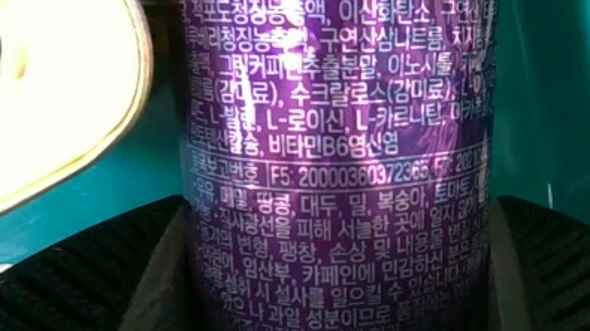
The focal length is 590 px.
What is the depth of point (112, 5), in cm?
7.6
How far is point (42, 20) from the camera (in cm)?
7.6
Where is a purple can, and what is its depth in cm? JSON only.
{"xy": [336, 81], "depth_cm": 8.5}
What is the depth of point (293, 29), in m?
0.08
